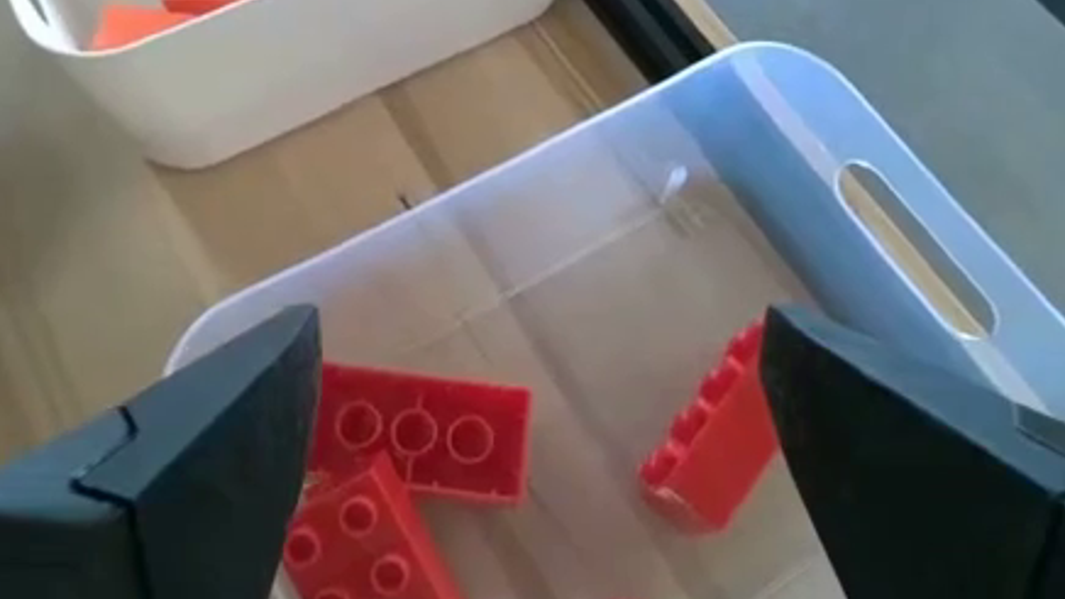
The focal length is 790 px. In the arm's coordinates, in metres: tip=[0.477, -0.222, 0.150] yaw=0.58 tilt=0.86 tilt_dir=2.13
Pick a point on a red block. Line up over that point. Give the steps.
Red block: at (450, 424)
Going straight down, the gripper lands at: (497, 489)
Error right in the image ≈ -0.013 m
Error up in the image ≈ 0.018 m
Image right, in the arm's axes = (cos(yaw), sin(yaw)) = (cos(0.58), sin(0.58)) = (0.836, 0.548)
Image up, in the arm's axes = (-sin(yaw), cos(yaw)) = (-0.548, 0.836)
Move = error right · image right + error up · image up = -0.013 · (0.836, 0.548) + 0.018 · (-0.548, 0.836) = (-0.021, 0.008) m
Target = tip + move = (0.477, -0.222) + (-0.021, 0.008) = (0.456, -0.214) m
Distance to move = √((-0.021)² + 0.008²) = 0.022 m
Lined up already (within 0.02 m)? 0.022 ≥ 0.02, so no
